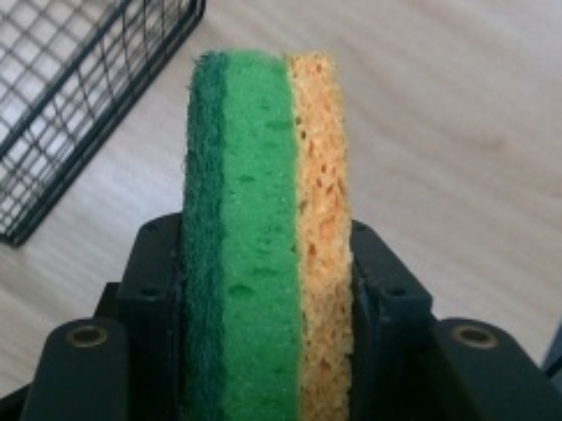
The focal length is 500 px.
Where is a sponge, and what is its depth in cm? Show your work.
Location: (267, 213)
Edges: (186, 274), (348, 274)
Size in the image = 348 − 186 = 162 px
Actual size ≈ 2.5 cm
Depth = focal length × actual size ÷ size in the image = 500 × 2.5 ÷ 162 = 7.7 cm
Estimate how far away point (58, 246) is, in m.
0.223
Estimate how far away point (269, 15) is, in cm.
25.4
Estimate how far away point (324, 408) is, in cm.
7.6
